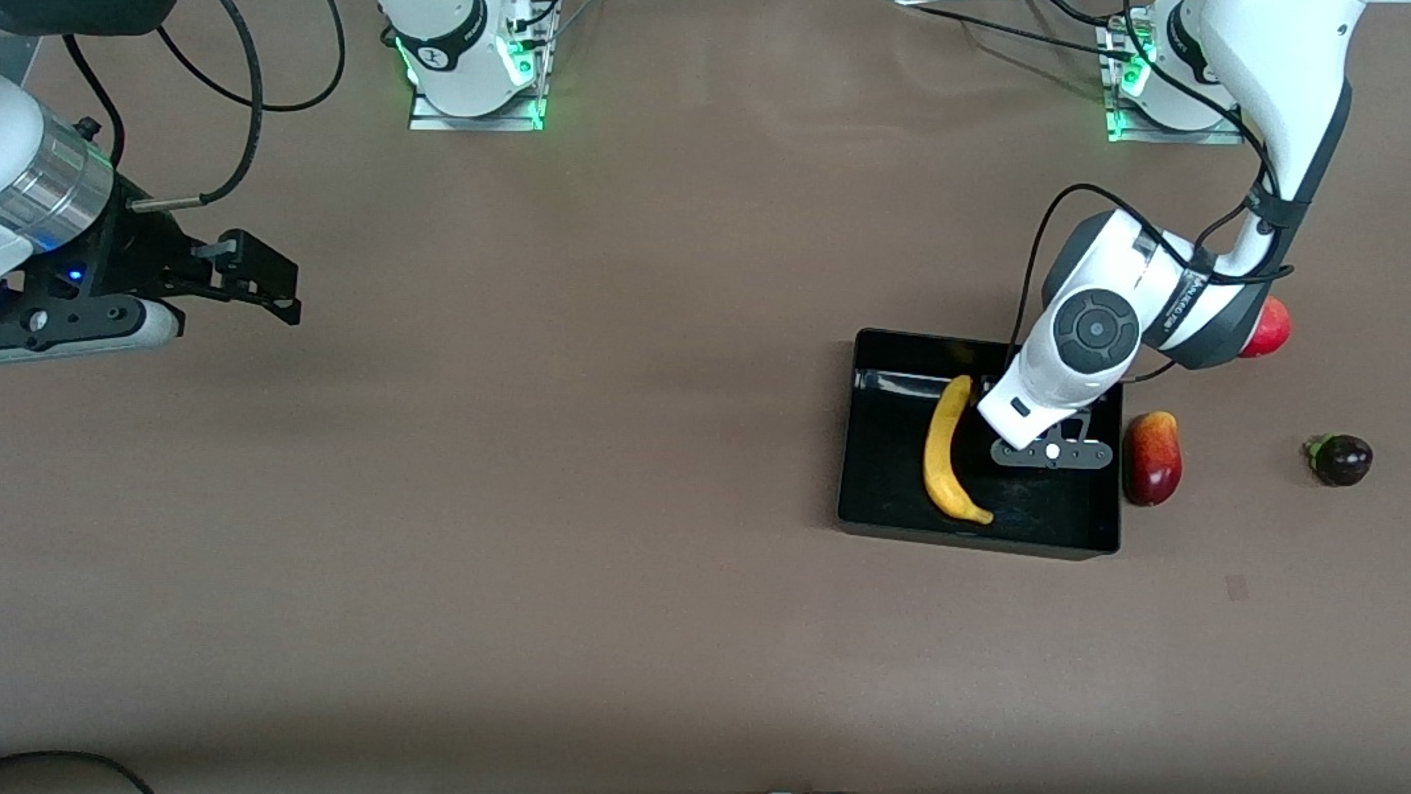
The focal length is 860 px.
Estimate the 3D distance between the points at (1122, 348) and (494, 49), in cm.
97.7
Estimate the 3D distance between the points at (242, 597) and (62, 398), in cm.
38.9
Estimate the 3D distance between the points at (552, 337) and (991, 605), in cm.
66.7
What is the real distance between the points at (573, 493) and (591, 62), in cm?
66.5
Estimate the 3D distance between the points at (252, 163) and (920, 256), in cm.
96.8
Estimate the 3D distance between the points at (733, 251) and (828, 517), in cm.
39.7
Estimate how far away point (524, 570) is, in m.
1.05
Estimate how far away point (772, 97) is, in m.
1.26
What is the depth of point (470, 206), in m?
1.22
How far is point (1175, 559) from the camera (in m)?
1.05
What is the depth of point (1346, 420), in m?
1.11
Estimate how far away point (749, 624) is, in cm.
103.1
